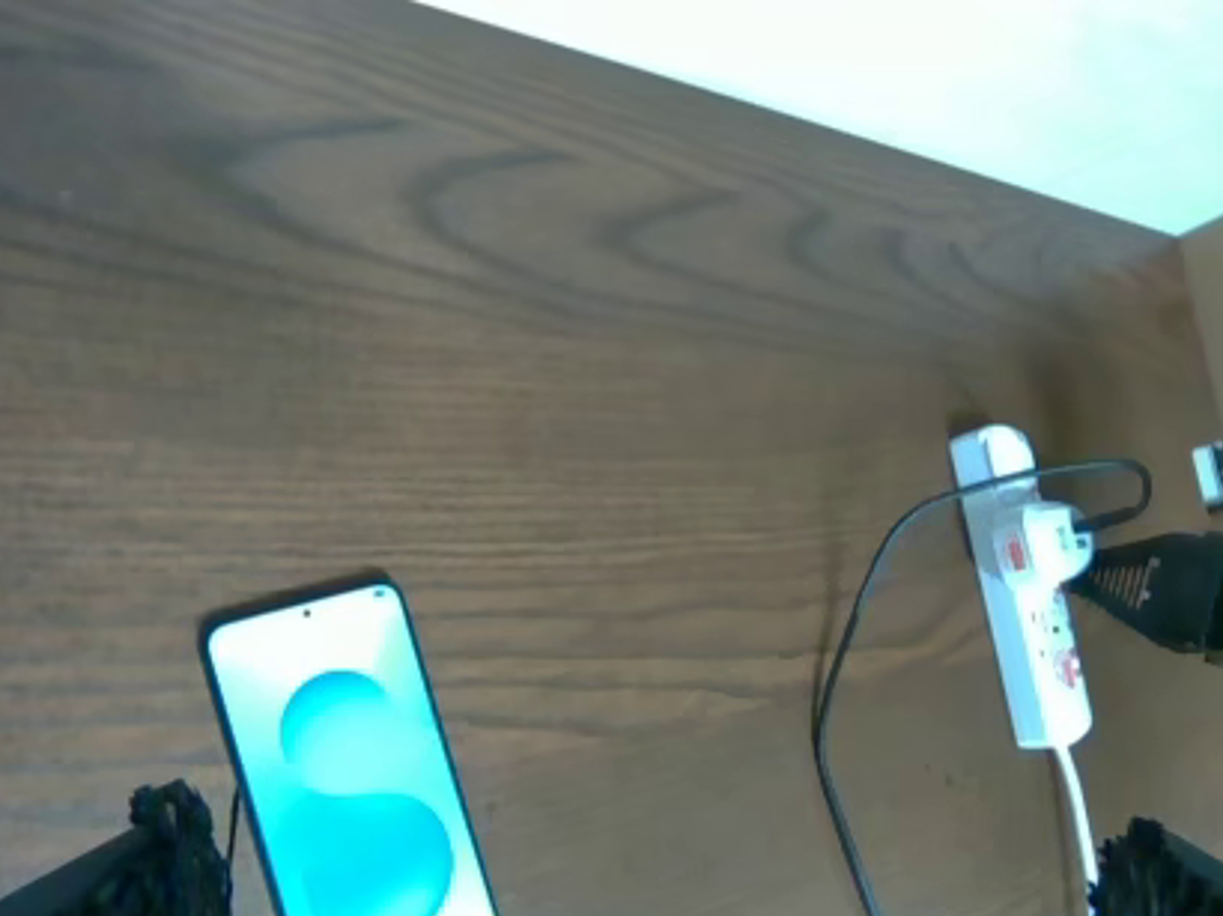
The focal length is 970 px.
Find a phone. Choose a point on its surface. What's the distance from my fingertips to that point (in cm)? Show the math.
Where the fingertips would meet: pixel (657, 881), depth ≈ 9.5 cm
Phone: pixel (311, 654), depth ≈ 35.2 cm
Ahead = object depth - fingertip depth = 35.2 - 9.5 = 25.7 cm
Right of the fingertips ≈ -12.8 cm
Down from the fingertips ≈ 0.9 cm
Total distance = sqrt(ahead^2 + right^2 + down^2) = sqrt(25.7^2 + (-12.8)^2 + 0.9^2) = 28.7 cm
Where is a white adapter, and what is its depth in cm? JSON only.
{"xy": [1033, 550], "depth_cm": 57.4}
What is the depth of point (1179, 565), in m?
0.560
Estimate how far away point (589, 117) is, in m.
0.501
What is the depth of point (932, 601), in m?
0.588
